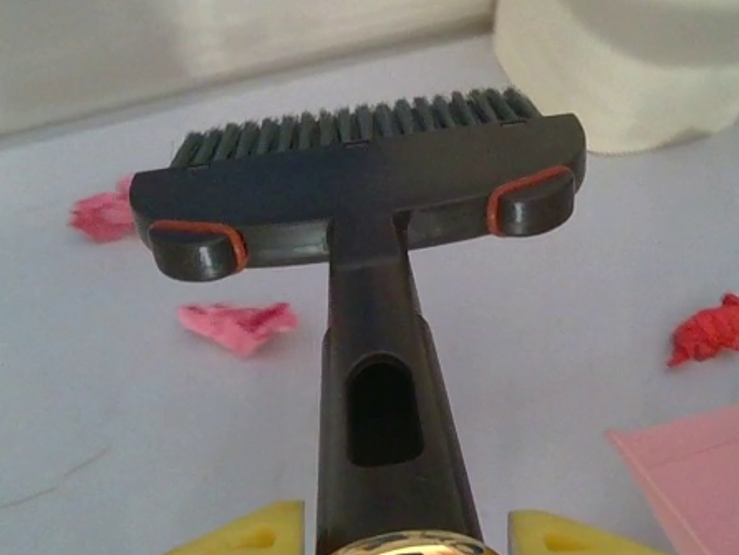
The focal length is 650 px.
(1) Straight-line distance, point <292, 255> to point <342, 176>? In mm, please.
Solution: 30mm.
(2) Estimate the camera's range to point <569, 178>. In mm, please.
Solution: 179mm.
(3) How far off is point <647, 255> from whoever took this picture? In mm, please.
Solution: 476mm.
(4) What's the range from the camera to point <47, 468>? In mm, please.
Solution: 374mm.
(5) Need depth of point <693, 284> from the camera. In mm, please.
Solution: 460mm.
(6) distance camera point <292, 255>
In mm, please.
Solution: 180mm.
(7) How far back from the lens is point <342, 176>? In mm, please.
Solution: 192mm.
